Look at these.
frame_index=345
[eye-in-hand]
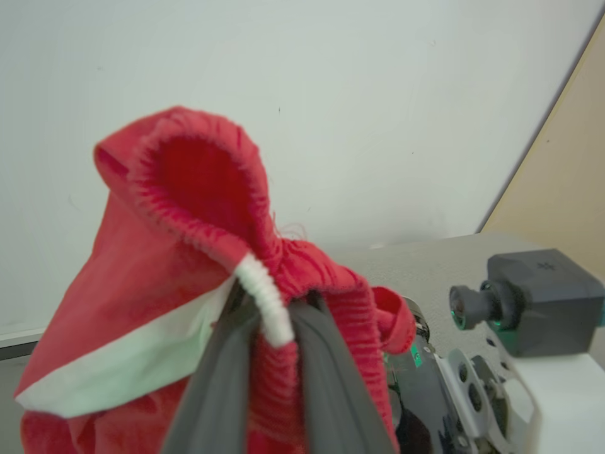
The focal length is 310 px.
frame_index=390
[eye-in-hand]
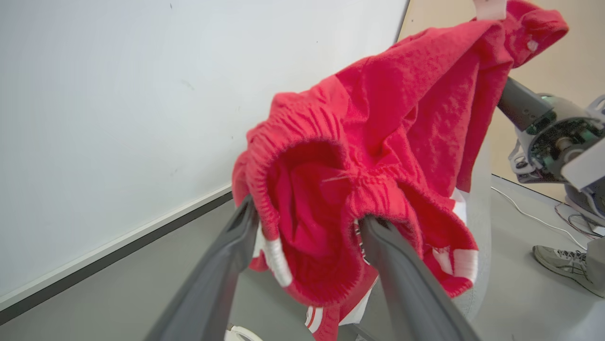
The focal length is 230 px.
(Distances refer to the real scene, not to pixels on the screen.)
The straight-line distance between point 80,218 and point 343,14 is 109.3cm.
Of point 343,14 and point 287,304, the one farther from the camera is point 343,14.
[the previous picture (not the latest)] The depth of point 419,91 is 91.7cm.
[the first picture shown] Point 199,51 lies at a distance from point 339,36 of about 32.4cm.
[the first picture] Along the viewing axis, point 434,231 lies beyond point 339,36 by 69.9cm.
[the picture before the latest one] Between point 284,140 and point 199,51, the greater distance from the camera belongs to point 284,140.
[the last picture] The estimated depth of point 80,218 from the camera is 49.9cm.
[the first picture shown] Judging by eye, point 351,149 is 88.8cm from the camera.
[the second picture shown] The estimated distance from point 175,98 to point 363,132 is 58.3cm.
